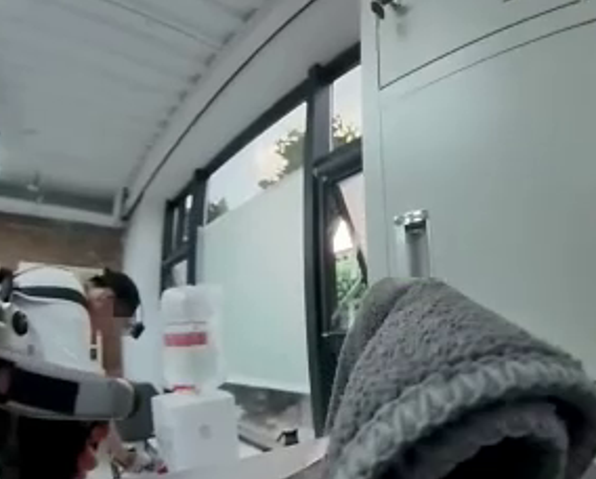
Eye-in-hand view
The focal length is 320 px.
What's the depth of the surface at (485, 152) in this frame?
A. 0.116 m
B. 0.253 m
B. 0.253 m
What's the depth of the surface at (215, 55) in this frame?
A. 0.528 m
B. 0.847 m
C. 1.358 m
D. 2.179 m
D. 2.179 m
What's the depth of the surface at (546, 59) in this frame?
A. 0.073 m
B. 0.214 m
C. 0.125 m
B. 0.214 m
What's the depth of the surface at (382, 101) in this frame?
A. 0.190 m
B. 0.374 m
B. 0.374 m
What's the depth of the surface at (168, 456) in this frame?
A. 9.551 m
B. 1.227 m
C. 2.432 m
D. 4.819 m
B. 1.227 m
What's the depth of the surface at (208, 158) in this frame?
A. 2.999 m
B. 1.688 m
A. 2.999 m
